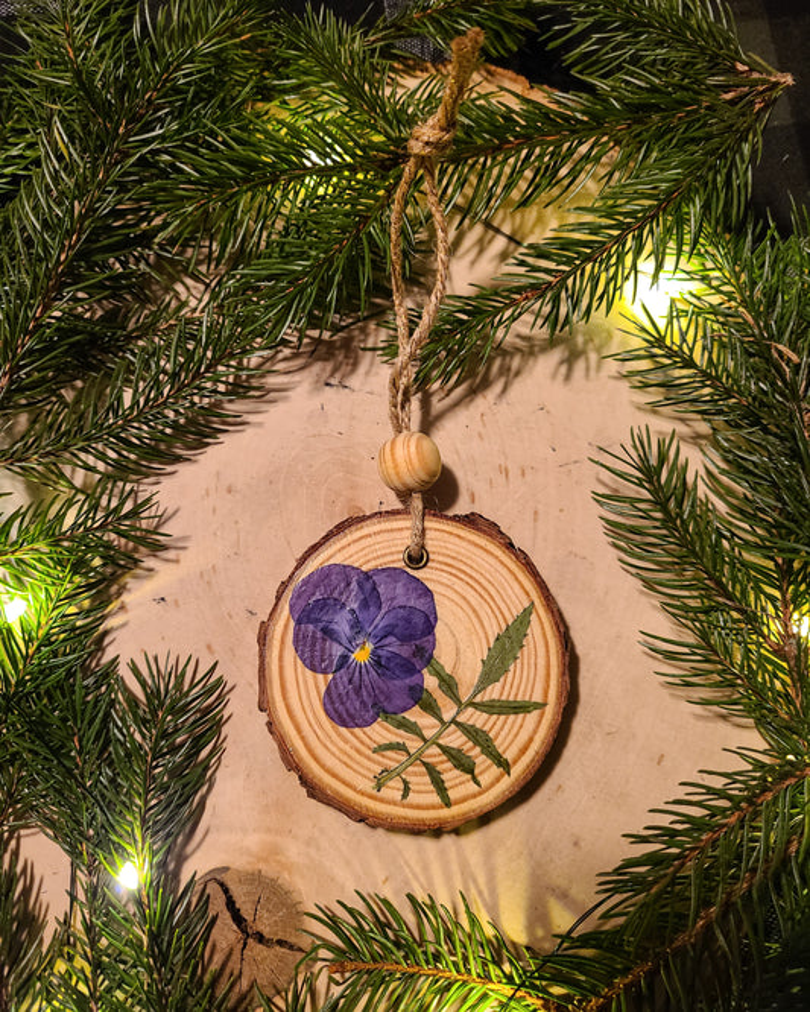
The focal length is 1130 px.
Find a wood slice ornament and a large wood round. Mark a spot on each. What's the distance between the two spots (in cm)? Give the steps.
Wood slice ornament: pixel (417, 613), depth ≈ 28.0 cm
Large wood round: pixel (462, 645), depth ≈ 27.9 cm
Difference across the image ≈ 1.4 cm
Depth difference = 28.0 − 27.9 = 0.1 cm
Distance = √(difference across the image² + depth difference²) = √(1.4² + 0.1²) = 1.4 cm
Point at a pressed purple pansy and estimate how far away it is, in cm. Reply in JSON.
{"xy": [365, 638], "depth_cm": 27.8}
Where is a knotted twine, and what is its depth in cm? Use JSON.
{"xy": [424, 161], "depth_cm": 25.4}
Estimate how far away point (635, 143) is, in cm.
26.8
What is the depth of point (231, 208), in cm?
27.2
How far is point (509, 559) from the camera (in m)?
0.282
